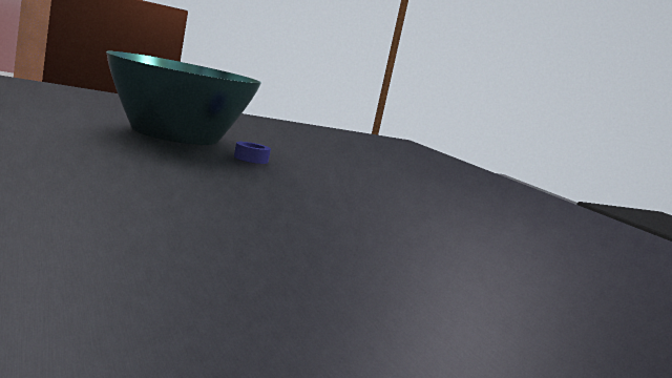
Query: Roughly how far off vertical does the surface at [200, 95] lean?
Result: approx. 23 deg
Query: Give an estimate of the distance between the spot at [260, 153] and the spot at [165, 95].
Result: approx. 145 millimeters
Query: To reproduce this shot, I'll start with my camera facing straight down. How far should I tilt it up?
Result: approx. 79 deg
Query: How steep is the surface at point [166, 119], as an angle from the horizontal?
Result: approx. 62 deg
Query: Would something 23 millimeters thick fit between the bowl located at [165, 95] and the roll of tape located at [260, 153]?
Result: yes
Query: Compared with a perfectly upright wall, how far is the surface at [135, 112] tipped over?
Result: approx. 29 deg
